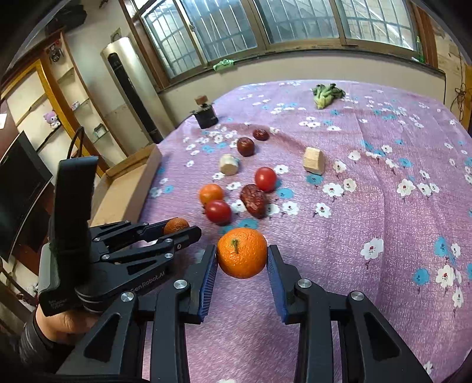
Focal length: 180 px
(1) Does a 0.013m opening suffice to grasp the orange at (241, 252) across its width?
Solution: no
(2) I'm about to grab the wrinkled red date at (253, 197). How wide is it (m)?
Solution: 0.026m
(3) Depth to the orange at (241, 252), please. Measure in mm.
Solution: 108mm
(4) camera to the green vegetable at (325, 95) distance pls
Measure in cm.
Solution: 36.0cm
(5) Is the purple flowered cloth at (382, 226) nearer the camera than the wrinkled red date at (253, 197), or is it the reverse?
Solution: the purple flowered cloth
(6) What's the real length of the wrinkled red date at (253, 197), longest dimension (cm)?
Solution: 4.4cm
